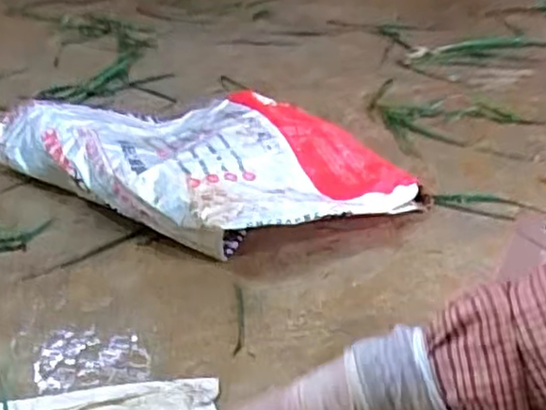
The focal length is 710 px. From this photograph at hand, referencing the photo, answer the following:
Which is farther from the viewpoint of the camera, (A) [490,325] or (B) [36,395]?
(B) [36,395]

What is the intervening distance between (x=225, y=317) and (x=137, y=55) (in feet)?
3.615

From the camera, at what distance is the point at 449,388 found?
37.6 cm

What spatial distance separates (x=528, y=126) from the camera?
146.6 centimetres

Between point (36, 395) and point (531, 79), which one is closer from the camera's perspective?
point (36, 395)

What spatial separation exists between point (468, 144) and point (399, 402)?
109.1 cm

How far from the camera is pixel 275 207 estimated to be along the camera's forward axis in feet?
3.197

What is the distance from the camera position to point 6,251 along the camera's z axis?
1.058 metres

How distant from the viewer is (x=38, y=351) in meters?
0.843

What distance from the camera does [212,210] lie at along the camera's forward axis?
95.8 cm

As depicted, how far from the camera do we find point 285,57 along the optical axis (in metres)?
1.914

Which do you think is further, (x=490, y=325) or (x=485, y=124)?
(x=485, y=124)

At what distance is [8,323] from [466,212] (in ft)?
2.303

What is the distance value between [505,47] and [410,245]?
3.769 ft

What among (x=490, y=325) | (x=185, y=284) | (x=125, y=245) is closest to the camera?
(x=490, y=325)

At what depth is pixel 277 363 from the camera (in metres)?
0.824

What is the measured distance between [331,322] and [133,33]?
4.876ft

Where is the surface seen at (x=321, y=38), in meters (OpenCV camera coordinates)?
(0.142, -0.486, 2.088)

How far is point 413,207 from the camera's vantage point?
1.125 metres

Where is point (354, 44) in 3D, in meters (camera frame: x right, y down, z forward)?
(0.233, -0.457, 2.035)

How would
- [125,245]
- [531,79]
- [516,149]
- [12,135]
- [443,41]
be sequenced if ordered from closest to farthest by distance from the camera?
1. [125,245]
2. [12,135]
3. [516,149]
4. [531,79]
5. [443,41]

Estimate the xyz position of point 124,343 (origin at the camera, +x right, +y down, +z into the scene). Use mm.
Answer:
(-179, 167, 856)

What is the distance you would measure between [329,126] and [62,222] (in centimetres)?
47.9
